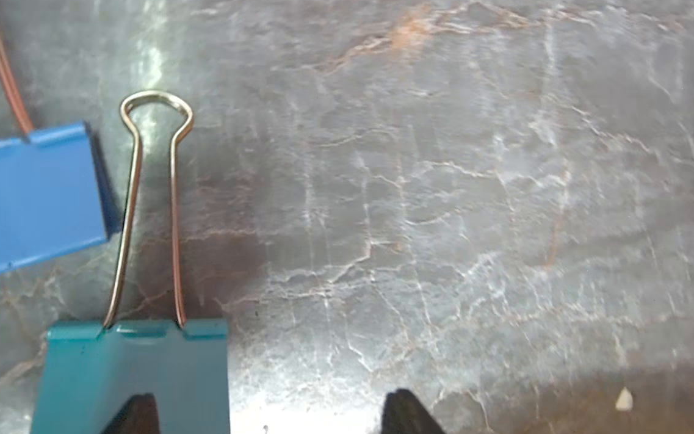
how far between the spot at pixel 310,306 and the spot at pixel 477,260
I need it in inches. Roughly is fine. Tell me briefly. ~3in
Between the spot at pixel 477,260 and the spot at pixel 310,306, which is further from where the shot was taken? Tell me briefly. the spot at pixel 477,260
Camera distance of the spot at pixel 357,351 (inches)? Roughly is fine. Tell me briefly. About 6in from the camera.
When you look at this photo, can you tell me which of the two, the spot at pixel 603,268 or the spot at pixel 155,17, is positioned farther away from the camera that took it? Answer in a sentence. It would be the spot at pixel 603,268.
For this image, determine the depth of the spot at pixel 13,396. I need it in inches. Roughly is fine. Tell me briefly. Estimated at 4in.
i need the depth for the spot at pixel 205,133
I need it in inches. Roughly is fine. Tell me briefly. 5in.
